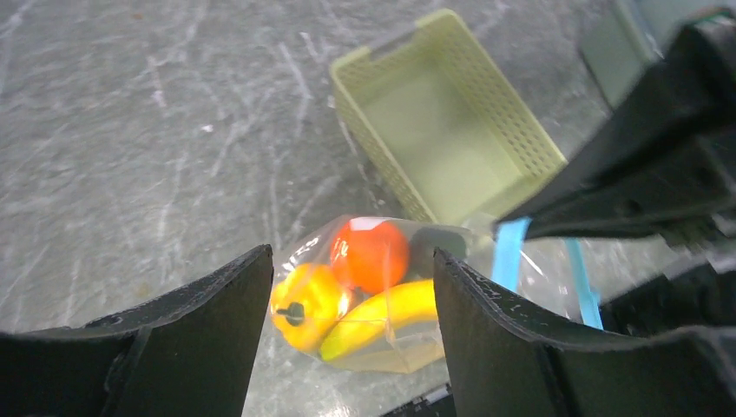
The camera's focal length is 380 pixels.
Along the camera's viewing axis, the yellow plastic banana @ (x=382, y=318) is 31.3 cm out.
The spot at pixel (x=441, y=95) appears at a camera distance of 58.6 cm.
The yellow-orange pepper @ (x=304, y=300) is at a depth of 33.3 cm.
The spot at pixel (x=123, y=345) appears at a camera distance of 6.0 cm.
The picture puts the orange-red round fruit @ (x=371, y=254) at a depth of 32.1 cm.
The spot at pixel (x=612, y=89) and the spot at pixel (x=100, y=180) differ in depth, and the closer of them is the spot at pixel (x=100, y=180).
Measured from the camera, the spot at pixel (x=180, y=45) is 53.3 cm away.
